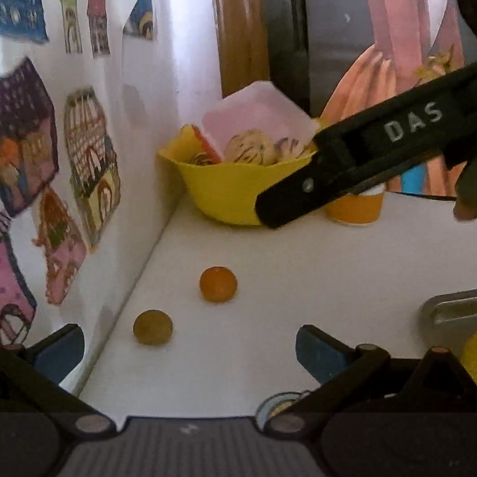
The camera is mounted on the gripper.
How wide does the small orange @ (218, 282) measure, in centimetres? About 3.2 cm.
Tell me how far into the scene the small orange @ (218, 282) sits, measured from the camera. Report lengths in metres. Close to 0.277 m.
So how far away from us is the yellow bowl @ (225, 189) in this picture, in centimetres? Approximately 34.4 cm.
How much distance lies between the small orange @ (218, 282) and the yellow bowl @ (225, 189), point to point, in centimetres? 11.3 cm
